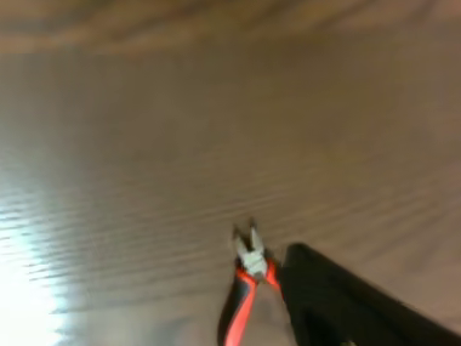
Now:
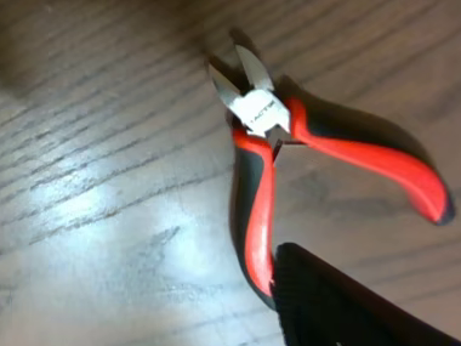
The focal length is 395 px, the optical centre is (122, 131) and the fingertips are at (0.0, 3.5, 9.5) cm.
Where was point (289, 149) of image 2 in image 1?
[261, 285]
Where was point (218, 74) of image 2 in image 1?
[239, 238]
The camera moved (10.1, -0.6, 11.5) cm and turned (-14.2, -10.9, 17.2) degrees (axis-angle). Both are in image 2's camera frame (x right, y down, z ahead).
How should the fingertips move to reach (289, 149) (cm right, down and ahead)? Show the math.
Same point in image 1: (261, 285)
Lens distortion: small
Without the rotation = (261, 285) rotated by (14.2, 10.9, -17.2) degrees = (370, 130)
Disparity in x = 370 - 289 = 81 px
Pixels from centre = 370 - 122 = 248 px
Depth = (focal length * move right - pixels from centre * move ahead) / disparity = (395 * 10.1 - 248 * 11.5) / 81 = (3989.5 - 2852) / 81 = 1137.5 / 81 = 14.0 cm
Right of the camera = (x - centre x) * depth / focal length = (289 - 122) * 14.0 / 395 = 5.9 cm
Down from the camera = (y - centre y) * depth / focal length = (149 - 131) * 14.0 / 395 = 0.6 cm
From the fingertips = (right, down, depth) - fingertips = (5.9, 0.6, 14.0) - (0.0, 3.5, 9.5) = (5.9, -2.9, 4.5) cm
Between the fingers? no
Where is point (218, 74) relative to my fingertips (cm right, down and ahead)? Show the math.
Same point in image 1: (239, 238)
Lens distortion: small
Without the rotation = (239, 238) rotated by (14.2, 10.9, -17.2) degrees = (336, 90)
Disparity in x = 336 - 218 = 118 px
Pixels from centre = 336 - 122 = 214 px
Depth = (focal length * move right - pixels from centre * move ahead) / disparity = (395 * 10.1 - 214 * 11.5) / 118 = (3989.5 - 2461) / 118 = 1528.5 / 118 = 13.0 cm
Right of the camera = (x - centre x) * depth / focal length = (218 - 122) * 13.0 / 395 = 3.2 cm
Down from the camera = (y - centre y) * depth / focal length = (74 - 131) * 13.0 / 395 = -1.9 cm
From the fingertips = (right, down, depth) - fingertips = (3.2, -1.9, 13.0) - (0.0, 3.5, 9.5) = (3.2, -5.4, 3.5) cm
Between the fingers? no
